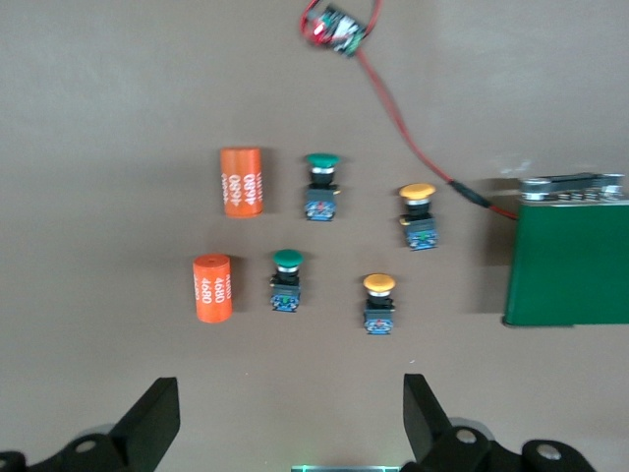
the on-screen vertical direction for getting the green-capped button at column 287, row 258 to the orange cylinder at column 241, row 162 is up
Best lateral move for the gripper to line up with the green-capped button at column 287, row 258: left.
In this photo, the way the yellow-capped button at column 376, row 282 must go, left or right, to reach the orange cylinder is left.
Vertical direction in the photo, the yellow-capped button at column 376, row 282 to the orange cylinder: up.
